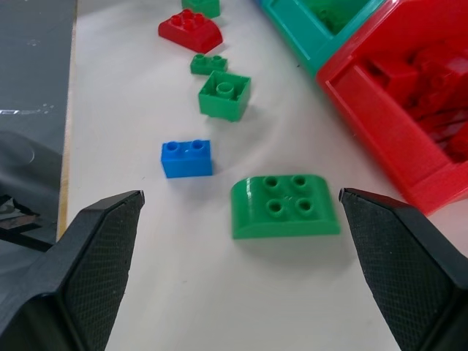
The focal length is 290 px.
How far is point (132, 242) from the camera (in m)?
0.09
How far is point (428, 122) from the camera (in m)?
0.19
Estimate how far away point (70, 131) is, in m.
0.23
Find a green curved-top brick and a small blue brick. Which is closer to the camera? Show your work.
Green curved-top brick: at (285, 205), depth ≈ 16.2 cm
Small blue brick: at (188, 158), depth ≈ 18.5 cm
Depths: 16.2 < 18.5
Answer: green curved-top brick
